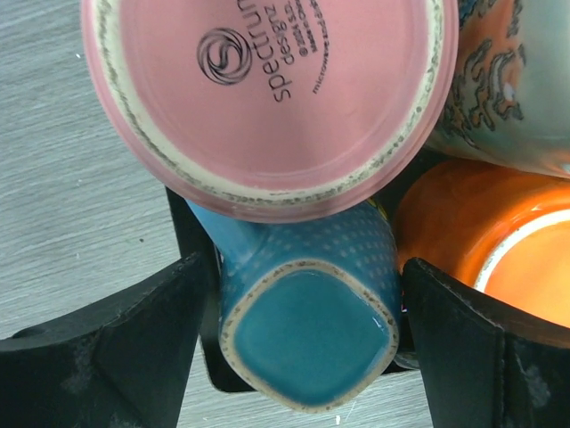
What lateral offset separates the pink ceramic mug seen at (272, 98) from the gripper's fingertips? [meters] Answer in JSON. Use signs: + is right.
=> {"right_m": -0.006}
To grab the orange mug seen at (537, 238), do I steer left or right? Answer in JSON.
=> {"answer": "right"}
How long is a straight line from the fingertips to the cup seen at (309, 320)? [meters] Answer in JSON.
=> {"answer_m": 0.035}
